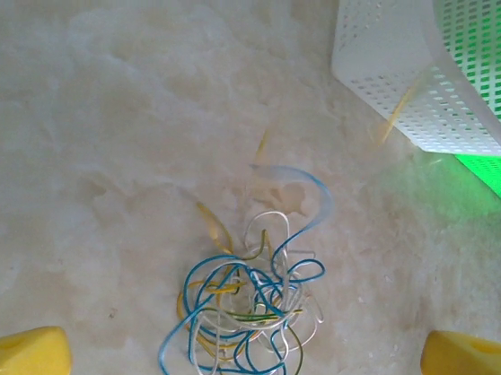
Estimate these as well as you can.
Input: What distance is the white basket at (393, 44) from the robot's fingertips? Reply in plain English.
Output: Around 24.9 cm to the white basket at (393, 44).
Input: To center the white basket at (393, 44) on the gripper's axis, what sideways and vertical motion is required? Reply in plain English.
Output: It's 10.6 cm right and 7.4 cm up.
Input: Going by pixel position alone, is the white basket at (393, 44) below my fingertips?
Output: No.
